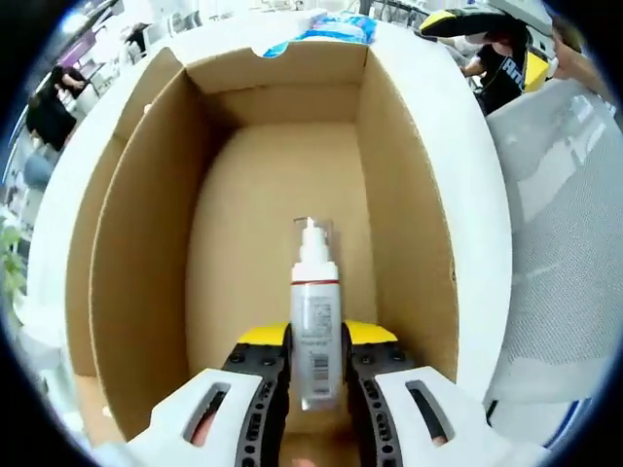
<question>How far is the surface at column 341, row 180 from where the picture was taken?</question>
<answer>16 cm</answer>
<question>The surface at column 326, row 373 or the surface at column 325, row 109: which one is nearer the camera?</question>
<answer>the surface at column 326, row 373</answer>
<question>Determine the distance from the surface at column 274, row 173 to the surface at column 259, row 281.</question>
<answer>9 cm</answer>
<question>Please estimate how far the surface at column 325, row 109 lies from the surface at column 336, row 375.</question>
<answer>20 cm</answer>
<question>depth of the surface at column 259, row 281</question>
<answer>14 cm</answer>
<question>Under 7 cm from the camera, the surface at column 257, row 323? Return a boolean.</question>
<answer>false</answer>
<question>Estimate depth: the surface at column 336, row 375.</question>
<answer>9 cm</answer>
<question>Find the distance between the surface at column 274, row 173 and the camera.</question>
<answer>17 cm</answer>
